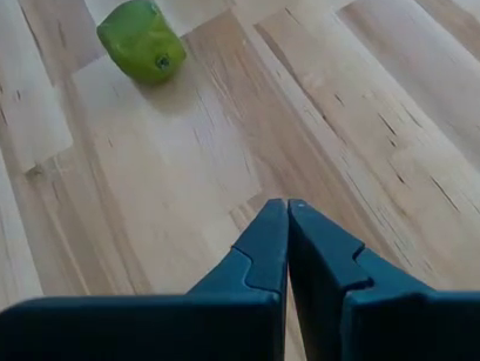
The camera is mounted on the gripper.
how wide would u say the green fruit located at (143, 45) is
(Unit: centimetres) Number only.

3

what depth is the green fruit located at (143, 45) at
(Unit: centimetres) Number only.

20

